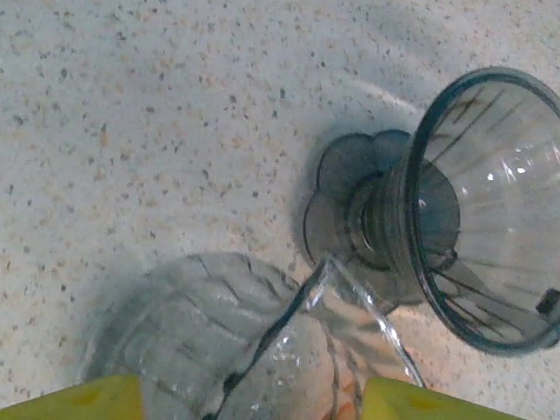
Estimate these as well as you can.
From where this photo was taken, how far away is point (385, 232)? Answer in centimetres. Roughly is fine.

19 centimetres

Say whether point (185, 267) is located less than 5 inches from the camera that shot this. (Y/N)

N

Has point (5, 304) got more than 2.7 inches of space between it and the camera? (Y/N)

Y

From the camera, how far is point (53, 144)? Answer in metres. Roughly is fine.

0.17 metres

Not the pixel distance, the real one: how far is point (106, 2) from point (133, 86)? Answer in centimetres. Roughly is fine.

4 centimetres

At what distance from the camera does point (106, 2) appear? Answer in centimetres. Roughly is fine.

19 centimetres

